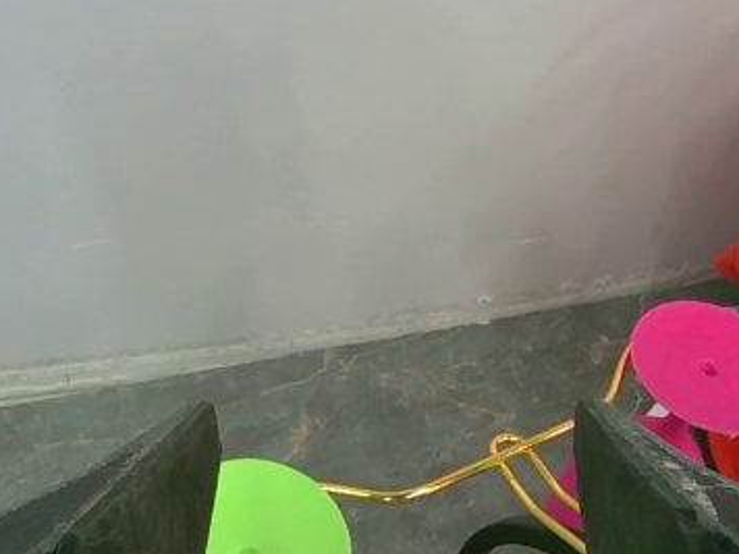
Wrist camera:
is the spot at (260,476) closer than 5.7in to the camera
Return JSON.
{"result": false}

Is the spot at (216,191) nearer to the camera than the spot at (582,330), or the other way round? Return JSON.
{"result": "spot at (216,191)"}

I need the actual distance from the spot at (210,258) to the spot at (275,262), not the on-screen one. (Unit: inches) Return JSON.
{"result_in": 1.9}

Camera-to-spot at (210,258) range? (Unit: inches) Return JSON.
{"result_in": 22.6}

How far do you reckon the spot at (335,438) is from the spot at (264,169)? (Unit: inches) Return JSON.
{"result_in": 8.5}

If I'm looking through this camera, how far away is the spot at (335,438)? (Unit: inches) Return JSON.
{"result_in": 24.2}

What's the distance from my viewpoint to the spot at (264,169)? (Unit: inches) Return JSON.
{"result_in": 20.8}

